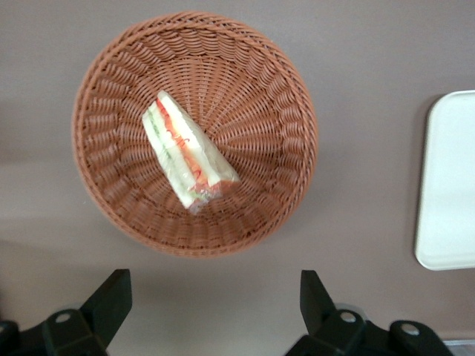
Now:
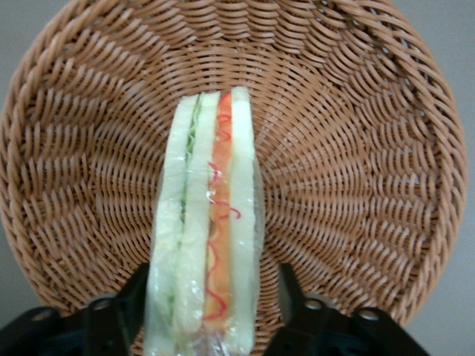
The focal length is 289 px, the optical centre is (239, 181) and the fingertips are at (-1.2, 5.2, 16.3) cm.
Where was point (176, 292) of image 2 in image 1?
[182, 180]
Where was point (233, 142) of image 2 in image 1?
[170, 115]
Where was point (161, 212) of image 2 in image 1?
[161, 161]
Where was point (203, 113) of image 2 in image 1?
[153, 114]
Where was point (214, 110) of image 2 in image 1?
[156, 109]
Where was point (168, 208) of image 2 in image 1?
[162, 157]
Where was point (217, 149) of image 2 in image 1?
[166, 123]
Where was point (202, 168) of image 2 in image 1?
[165, 135]
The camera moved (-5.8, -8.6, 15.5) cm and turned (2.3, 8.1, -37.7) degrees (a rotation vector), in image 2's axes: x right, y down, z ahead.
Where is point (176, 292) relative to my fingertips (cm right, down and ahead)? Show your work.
Match in image 1: (182, 180)
Lens distortion: small
Corrected for the turn = (182, 180) rotated by (-2.3, -8.1, 37.7) degrees = (151, 142)
Disparity in y = 142 − 292 = -150 px
Pixels from centre = 142 − 181 = -39 px
Depth = (focal length × move down − pixels from centre × move ahead) ÷ disparity = (289 × (-8.6) − (-39) × 15.5) ÷ (-150) = (-2485.4 − (-604.5)) ÷ (-150) = -1880.9 ÷ (-150) = 12.5 cm
Right of the camera = (x − centre x) × depth ÷ focal length = (176 − 239) × 12.5 ÷ 289 = -2.7 cm
Down from the camera = (y − centre y) × depth ÷ focal length = (292 − 181) × 12.5 ÷ 289 = 4.8 cm
From the fingertips = (right, down, depth) − fingertips = (-2.7, 4.8, 12.5) − (-1.2, 5.2, 16.3) = (-1.5, -0.4, -3.8) cm
Would the fingertips close on that exact spot? maybe
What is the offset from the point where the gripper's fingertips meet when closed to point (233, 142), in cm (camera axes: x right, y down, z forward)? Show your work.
Match in image 1: (170, 115)
Lens distortion: small
Corrected for the turn = (170, 115) rotated by (-2.3, -8.1, 37.7) degrees = (182, 82)
Disparity in y = 82 − 142 = -60 px
Pixels from centre = 82 − 181 = -99 px
Depth = (focal length × move down − pixels from centre × move ahead) ÷ disparity = (289 × (-8.6) − (-99) × 15.5) ÷ (-60) = (-2485.4 − (-1534.5)) ÷ (-60) = -950.9 ÷ (-60) = 15.8 cm
Right of the camera = (x − centre x) × depth ÷ focal length = (233 − 239) × 15.8 ÷ 289 = -0.3 cm
Down from the camera = (y − centre y) × depth ÷ focal length = (142 − 181) × 15.8 ÷ 289 = -2.1 cm
From the fingertips = (right, down, depth) − fingertips = (-0.3, -2.1, 15.8) − (-1.2, 5.2, 16.3) = (0.9, -7.3, -0.5) cm
Would the fingertips close on that exact spot? no
